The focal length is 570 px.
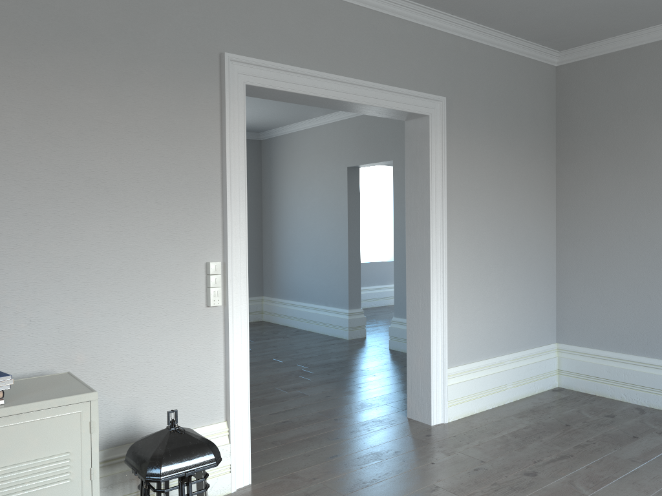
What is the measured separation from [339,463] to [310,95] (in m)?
2.07

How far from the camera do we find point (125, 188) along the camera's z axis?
258cm

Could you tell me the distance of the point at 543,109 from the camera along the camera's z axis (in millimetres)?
4632

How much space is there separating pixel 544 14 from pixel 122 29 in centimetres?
273

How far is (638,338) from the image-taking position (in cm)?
427

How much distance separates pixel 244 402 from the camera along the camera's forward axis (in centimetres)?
295

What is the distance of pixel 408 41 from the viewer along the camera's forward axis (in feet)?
12.0

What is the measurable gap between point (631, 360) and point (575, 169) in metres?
1.53

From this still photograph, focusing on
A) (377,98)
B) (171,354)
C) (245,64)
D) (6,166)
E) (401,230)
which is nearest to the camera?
(6,166)

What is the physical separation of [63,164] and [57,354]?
803 millimetres

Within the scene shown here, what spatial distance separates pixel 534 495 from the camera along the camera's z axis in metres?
2.82

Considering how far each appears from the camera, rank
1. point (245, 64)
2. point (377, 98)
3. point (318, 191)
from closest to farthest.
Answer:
point (245, 64) → point (377, 98) → point (318, 191)

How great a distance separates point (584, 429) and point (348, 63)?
9.08 feet

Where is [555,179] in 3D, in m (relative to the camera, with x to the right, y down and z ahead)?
(1.86, -0.54, 4.76)

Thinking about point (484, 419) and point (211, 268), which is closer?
point (211, 268)

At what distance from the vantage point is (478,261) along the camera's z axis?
13.6 feet

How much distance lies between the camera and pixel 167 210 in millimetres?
2700

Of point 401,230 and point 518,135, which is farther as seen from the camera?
point 401,230

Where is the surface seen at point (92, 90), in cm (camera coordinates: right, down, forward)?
(-103, -67, 248)

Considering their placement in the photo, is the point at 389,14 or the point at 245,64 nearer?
the point at 245,64

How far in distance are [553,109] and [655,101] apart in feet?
2.56

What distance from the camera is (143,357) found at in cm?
264

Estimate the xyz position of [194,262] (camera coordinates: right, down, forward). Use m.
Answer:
(-0.66, 0.09, 2.79)
